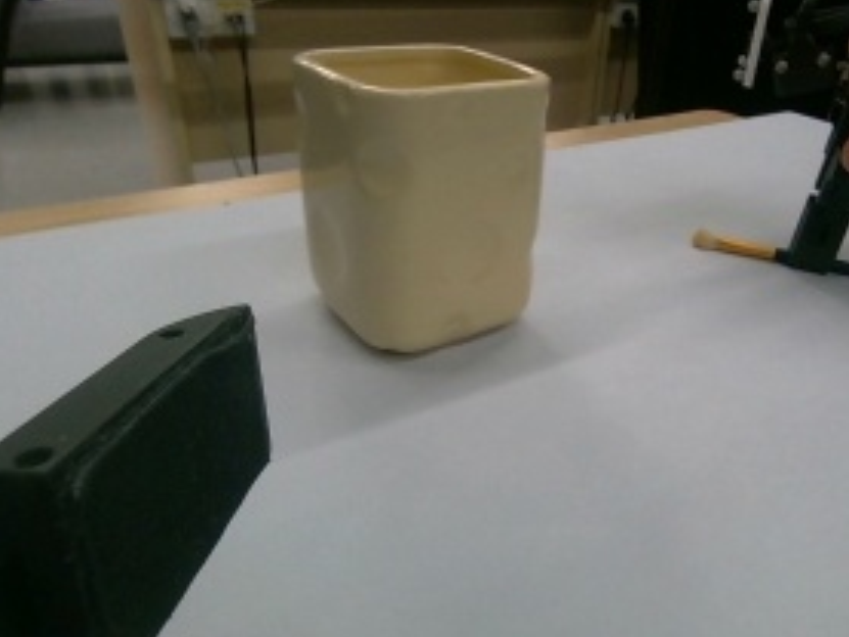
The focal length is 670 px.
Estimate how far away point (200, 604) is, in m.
0.178
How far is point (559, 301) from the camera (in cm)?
33.6
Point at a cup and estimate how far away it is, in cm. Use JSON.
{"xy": [421, 114], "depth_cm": 22.7}
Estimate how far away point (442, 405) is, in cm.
25.9
